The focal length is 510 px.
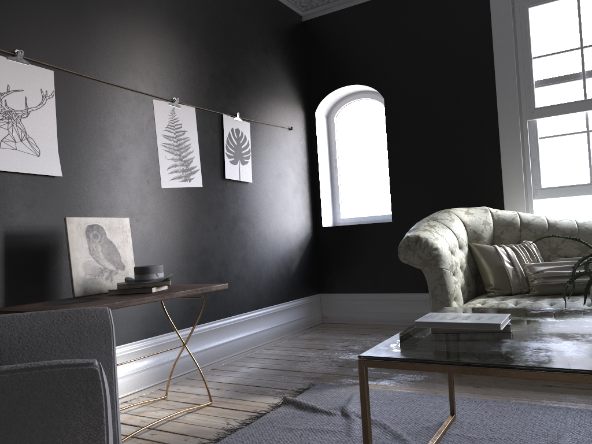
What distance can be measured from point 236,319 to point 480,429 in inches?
98.1

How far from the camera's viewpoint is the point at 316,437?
2.44m

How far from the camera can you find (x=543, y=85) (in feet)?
15.0

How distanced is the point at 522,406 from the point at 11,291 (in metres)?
2.80

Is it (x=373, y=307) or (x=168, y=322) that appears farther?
(x=373, y=307)

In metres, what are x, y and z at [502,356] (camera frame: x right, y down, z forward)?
(0.61, 0.37, 1.52)

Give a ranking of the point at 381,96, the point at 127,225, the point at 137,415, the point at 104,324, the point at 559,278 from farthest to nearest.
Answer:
the point at 381,96, the point at 559,278, the point at 127,225, the point at 137,415, the point at 104,324

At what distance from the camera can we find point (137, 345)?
352 cm

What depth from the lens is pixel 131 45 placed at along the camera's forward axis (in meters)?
3.65

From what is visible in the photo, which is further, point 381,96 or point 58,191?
point 381,96

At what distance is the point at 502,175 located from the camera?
4849 mm

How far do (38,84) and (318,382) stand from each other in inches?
99.4

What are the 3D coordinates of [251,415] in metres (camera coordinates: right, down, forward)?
(-0.24, 1.01, 2.83)

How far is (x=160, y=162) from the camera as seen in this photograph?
382 centimetres

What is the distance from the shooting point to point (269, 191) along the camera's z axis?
5090mm

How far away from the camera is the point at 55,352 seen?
1312 mm

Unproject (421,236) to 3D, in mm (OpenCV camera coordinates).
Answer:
(883, 27, 3598)

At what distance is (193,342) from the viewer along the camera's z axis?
399cm

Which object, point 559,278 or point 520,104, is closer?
point 559,278

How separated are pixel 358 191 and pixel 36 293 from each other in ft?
12.6

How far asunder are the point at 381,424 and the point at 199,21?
11.4ft

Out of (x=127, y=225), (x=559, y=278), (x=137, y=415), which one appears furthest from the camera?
(x=559, y=278)

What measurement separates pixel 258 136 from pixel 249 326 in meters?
1.81
